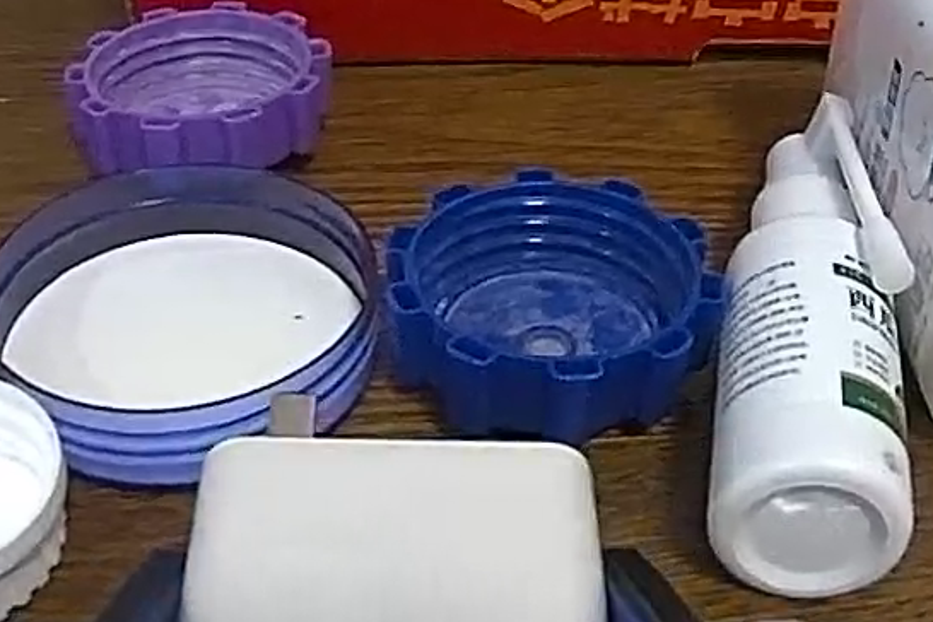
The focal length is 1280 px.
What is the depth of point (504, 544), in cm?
13.9
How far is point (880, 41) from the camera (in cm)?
20.6
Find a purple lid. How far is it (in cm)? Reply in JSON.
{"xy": [202, 89], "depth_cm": 25.5}
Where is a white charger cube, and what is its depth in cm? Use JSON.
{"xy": [390, 593], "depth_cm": 13.5}
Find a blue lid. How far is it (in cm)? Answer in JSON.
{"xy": [551, 306], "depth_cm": 21.2}
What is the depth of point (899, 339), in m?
0.199
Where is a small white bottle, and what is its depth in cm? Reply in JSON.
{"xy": [817, 390], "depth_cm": 16.7}
